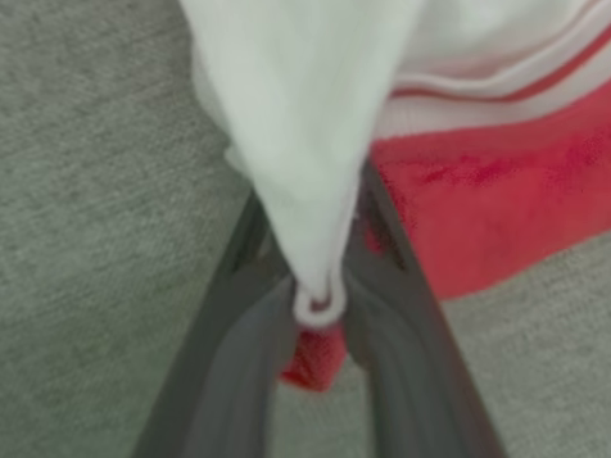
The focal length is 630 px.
Question: distance from camera to the spot at x=16, y=196? Use centimetres.
Answer: Roughly 9.5 centimetres.

Question: Straight-line distance, the spot at x=48, y=123 to the spot at x=257, y=0? Use centimetres.
Answer: Roughly 3.7 centimetres in a straight line.

Question: Q: distance between the spot at x=141, y=273 and the spot at x=438, y=141? Use centimetres.
Answer: Around 5.2 centimetres.

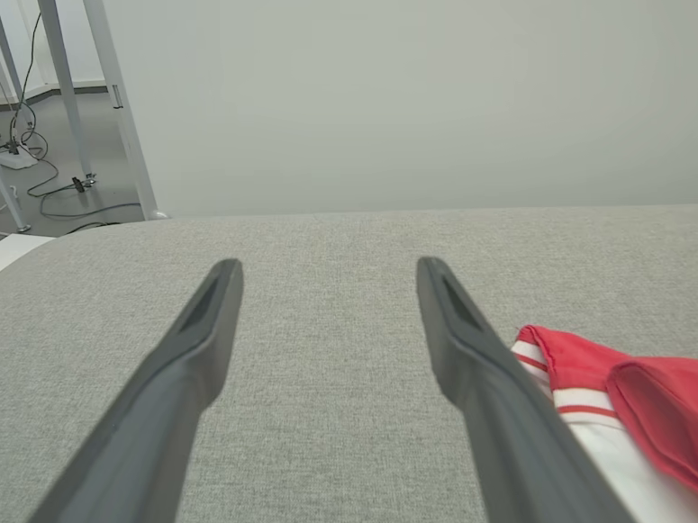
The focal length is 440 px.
Question: distance from camera to the spot at x=589, y=248? Use centimetres.
Answer: Roughly 37.9 centimetres.

Question: Straight-line distance, the spot at x=589, y=248 to the spot at x=117, y=239? Use centimetres.
Answer: Roughly 44.0 centimetres in a straight line.

Question: Q: distance between the spot at x=60, y=214 and the spot at x=256, y=199? Use centimetres.
Answer: Around 95.4 centimetres.

